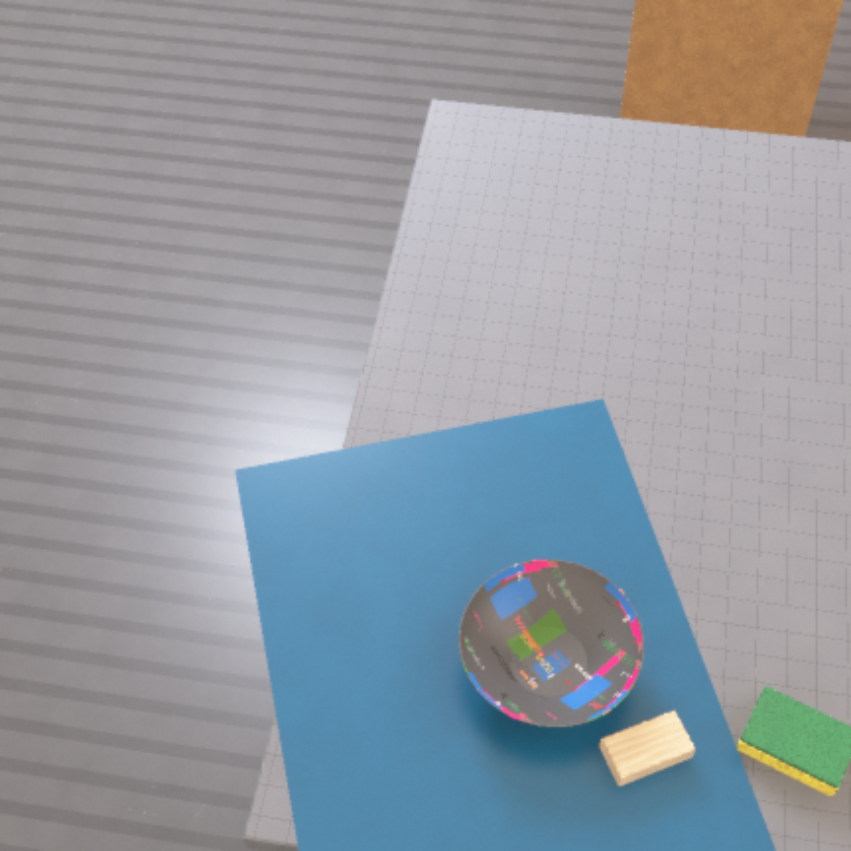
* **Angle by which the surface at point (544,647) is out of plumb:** 90 degrees
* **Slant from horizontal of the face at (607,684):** 41 degrees
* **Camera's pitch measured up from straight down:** 36 degrees
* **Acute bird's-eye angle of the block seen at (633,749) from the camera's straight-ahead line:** 70 degrees
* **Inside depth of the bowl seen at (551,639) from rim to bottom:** 1.6 inches
